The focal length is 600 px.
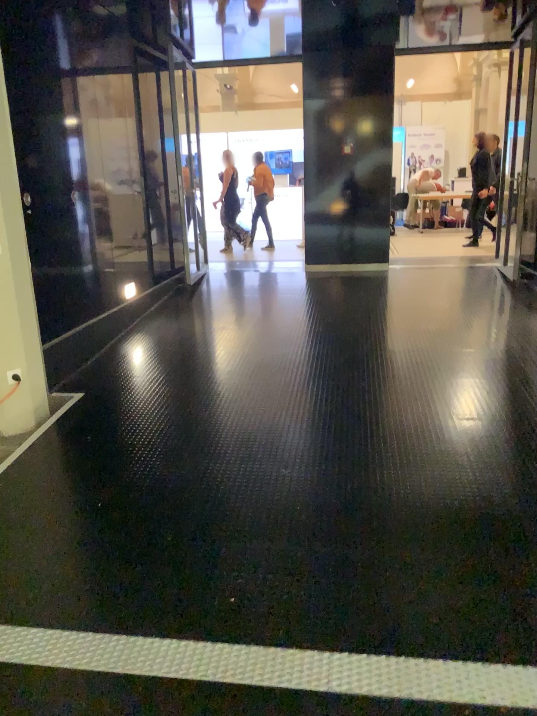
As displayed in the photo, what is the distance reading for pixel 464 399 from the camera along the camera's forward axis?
3.80 m

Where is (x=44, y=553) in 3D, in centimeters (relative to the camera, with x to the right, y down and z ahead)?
(-94, 83, 248)

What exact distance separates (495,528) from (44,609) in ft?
5.98

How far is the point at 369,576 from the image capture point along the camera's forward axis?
229cm

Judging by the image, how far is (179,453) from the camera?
3275 mm

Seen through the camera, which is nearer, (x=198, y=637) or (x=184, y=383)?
(x=198, y=637)

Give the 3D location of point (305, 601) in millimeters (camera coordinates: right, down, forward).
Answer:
(129, 896, 2172)

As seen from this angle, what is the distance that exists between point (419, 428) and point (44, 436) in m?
2.19

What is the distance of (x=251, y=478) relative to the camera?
2992 mm

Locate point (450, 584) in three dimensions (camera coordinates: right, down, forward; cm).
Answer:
(68, 86, 223)

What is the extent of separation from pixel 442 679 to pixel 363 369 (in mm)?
2688

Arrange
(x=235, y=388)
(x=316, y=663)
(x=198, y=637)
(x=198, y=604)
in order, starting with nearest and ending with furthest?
(x=316, y=663) → (x=198, y=637) → (x=198, y=604) → (x=235, y=388)

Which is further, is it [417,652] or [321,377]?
[321,377]

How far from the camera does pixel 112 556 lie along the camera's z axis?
2455mm

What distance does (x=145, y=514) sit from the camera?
8.94ft

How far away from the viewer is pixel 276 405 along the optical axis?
3.82 metres

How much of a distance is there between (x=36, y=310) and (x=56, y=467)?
78.0 inches

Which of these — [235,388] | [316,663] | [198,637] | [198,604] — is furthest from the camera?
[235,388]

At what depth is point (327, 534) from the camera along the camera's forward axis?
2.55 meters

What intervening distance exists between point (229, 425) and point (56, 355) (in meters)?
1.85

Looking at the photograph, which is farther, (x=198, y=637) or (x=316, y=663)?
(x=198, y=637)

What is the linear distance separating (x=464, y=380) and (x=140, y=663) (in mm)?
2911

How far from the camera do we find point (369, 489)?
9.37ft
